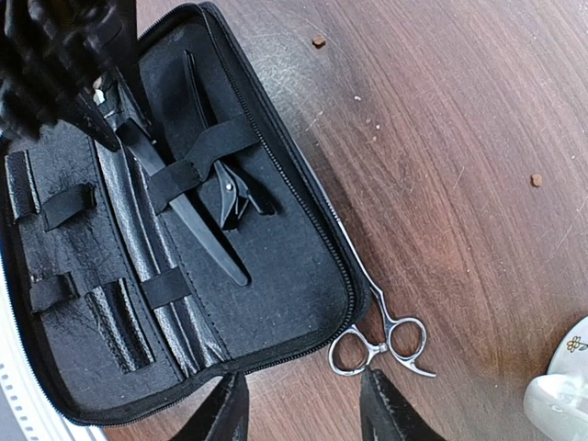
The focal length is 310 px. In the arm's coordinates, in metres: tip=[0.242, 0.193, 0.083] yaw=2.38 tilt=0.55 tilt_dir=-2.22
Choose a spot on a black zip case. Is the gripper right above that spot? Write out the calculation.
Black zip case: pixel (131, 316)
Spot straight below the gripper: (310, 347)
Gap right in the image ≈ -0.104 m
Gap up in the image ≈ 0.008 m
Image right, in the arm's axes = (cos(yaw), sin(yaw)) = (cos(2.38), sin(2.38)) = (-0.724, 0.690)
Image up, in the arm's axes = (-sin(yaw), cos(yaw)) = (-0.690, -0.724)
Move = gap right * image right + gap up * image up = -0.104 * (-0.724, 0.690) + 0.008 * (-0.690, -0.724) = (0.070, -0.078) m
Goal = tip + move = (0.242, 0.193) + (0.070, -0.078) = (0.312, 0.115) m
Length of the move = sqrt(0.070^2 + (-0.078)^2) = 0.105 m
Lined up (within 0.02 m)? 0.105 >= 0.02, so no
